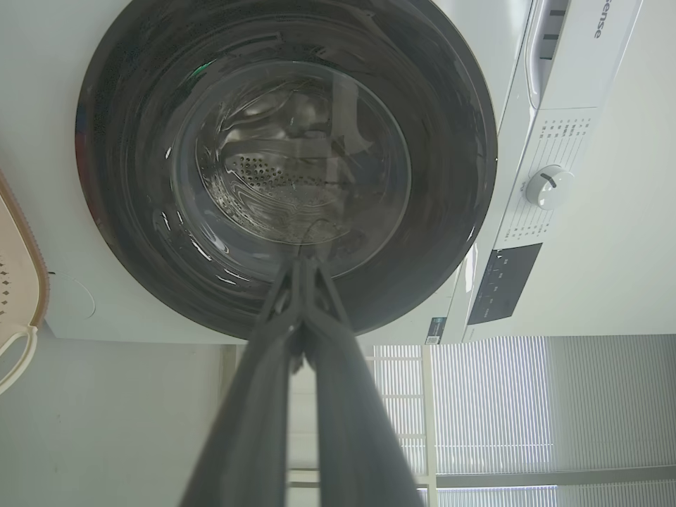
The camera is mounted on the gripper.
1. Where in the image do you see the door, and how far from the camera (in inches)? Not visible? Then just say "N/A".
(136,212), 16.3 inches
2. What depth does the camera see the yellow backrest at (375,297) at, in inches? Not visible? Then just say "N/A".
N/A
